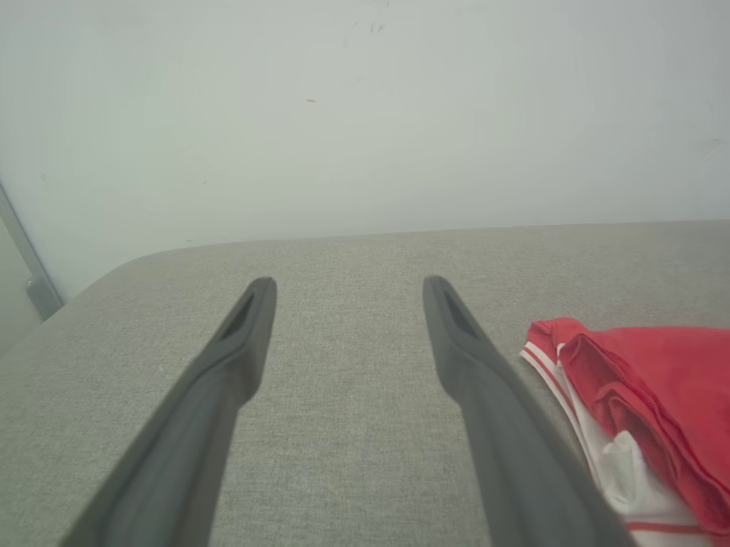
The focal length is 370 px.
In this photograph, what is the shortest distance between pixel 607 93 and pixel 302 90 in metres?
0.470

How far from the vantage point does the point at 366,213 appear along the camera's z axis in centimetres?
66.3

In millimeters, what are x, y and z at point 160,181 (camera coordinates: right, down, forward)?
(-368, -167, 655)

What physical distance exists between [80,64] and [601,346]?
78.0 cm

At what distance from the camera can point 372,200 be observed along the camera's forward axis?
2.135 feet

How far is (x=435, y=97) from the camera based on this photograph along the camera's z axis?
1.849 feet

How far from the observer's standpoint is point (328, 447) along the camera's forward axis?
22.7 centimetres

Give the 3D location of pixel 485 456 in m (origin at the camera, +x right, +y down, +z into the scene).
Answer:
(0.022, 0.033, 0.067)

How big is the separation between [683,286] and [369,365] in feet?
0.963

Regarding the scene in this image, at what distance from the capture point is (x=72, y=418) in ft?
0.859

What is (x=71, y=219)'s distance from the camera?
70.4 centimetres

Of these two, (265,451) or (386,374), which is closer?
(265,451)

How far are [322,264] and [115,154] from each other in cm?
48.3

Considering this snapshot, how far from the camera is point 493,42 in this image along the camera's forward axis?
20.57 inches

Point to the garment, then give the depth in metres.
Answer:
(708,411), 0.184 metres

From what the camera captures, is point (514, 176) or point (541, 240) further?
point (514, 176)

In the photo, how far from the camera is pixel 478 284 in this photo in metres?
0.355

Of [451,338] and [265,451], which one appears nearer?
[451,338]
